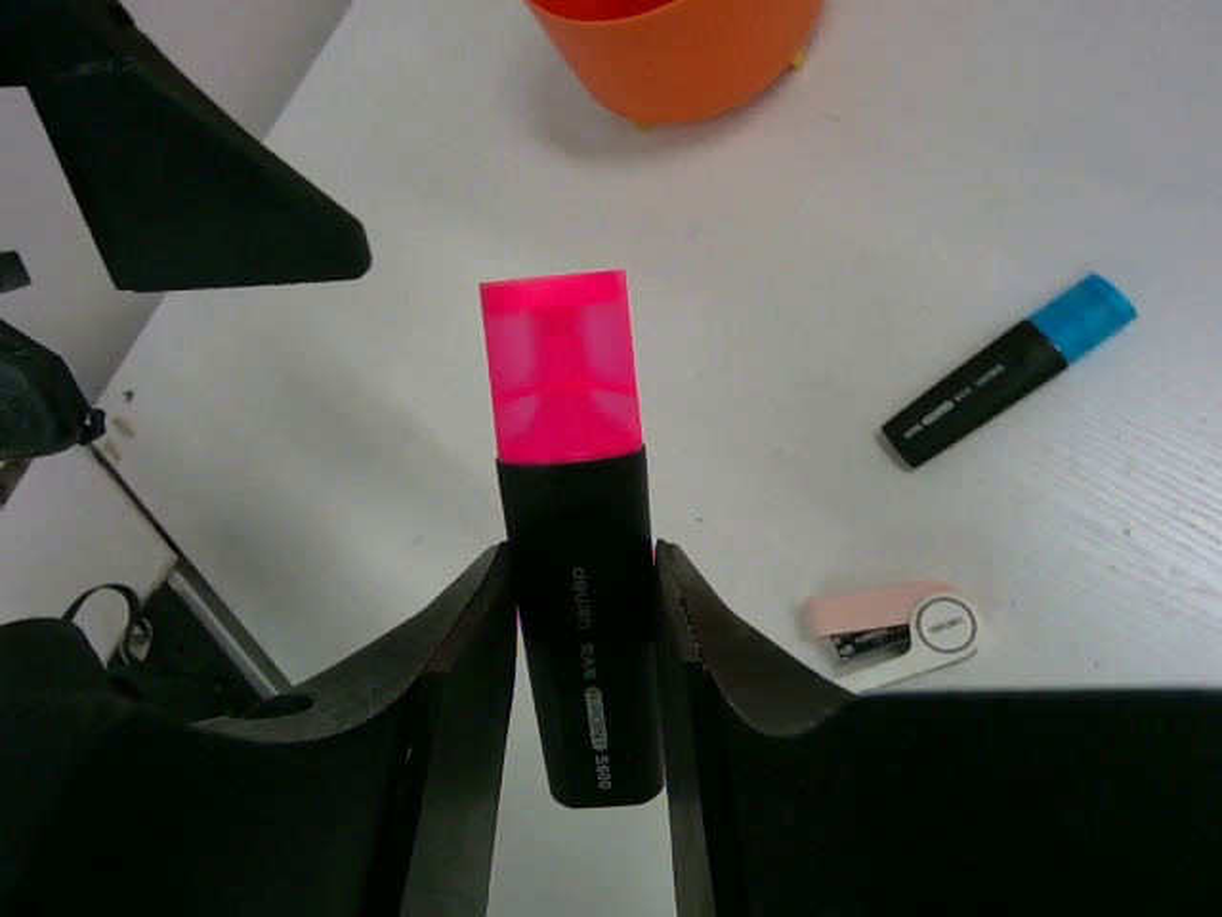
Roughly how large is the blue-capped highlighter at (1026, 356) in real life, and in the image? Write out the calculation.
Actual size ≈ 10.5 cm
Opposite edges: (894, 446), (1120, 293)
Size in the image = √((1120 − 894)² + (446 − 293)²) = 273 px
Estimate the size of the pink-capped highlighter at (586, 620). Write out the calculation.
Actual size ≈ 10.2 cm
Opposite edges: (553, 278), (605, 806)
Size in the image = √((605 − 553)² + (806 − 278)²) = 531 px
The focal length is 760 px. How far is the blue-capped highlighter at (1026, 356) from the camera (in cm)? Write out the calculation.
Distance from the camera = focal length × actual size ÷ size in the image = 760 × 10.5 ÷ 273 = 29.2 cm
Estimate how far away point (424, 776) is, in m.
0.07
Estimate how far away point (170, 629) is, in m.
0.48
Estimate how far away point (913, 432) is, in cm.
31.9
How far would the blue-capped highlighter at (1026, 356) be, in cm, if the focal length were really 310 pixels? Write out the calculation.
Distance from the camera = focal length × actual size ÷ size in the image = 310 × 10.5 ÷ 273 = 11.9 cm
